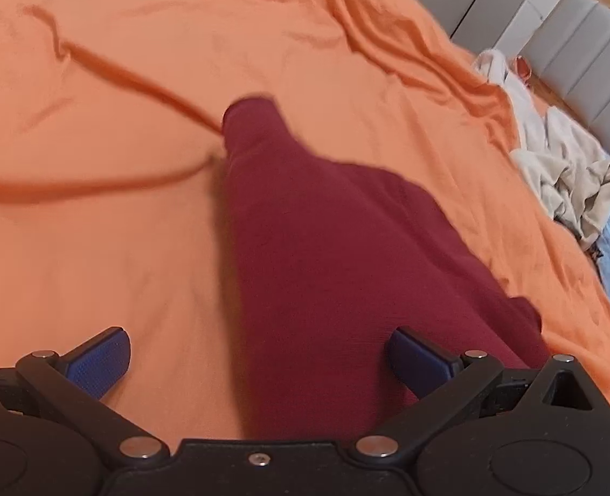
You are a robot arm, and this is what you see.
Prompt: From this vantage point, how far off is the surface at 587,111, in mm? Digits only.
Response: 1074

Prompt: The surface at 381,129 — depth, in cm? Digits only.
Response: 52.1

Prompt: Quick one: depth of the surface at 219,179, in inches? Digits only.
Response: 12.3

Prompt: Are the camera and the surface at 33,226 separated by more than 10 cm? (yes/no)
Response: yes

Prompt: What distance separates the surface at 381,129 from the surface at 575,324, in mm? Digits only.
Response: 384

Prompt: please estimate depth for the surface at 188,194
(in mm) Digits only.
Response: 285

